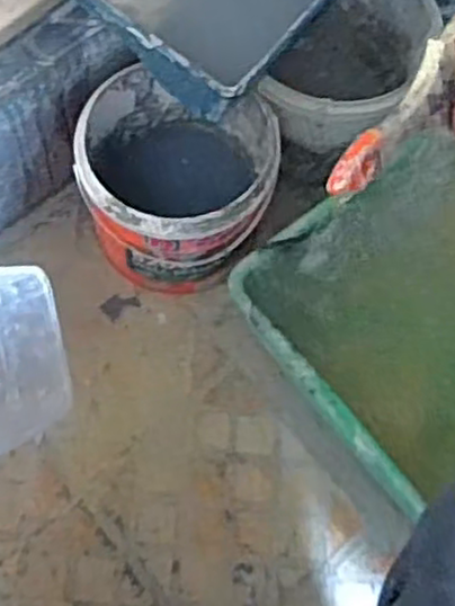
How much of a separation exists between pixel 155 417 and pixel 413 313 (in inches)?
10.74

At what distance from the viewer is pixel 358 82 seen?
92.6 cm

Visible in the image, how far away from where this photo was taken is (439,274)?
79.3 centimetres

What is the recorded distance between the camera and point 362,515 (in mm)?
824

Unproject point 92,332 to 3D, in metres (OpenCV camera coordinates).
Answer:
(-0.142, 0.029, 0.861)

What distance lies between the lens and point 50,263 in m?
0.878

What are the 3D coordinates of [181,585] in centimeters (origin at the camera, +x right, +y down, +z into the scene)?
(-4.4, 25.3, 79.4)

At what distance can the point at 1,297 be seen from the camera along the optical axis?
643 mm

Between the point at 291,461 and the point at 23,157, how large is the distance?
15.78 inches

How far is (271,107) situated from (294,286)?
170 millimetres

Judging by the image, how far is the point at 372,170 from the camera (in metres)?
0.513

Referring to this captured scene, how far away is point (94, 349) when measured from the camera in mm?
856

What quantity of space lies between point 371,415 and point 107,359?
0.893ft

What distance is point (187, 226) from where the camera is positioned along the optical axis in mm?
711

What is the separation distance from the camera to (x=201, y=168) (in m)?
0.885

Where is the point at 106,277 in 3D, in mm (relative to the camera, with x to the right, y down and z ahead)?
(-132, -30, 883)
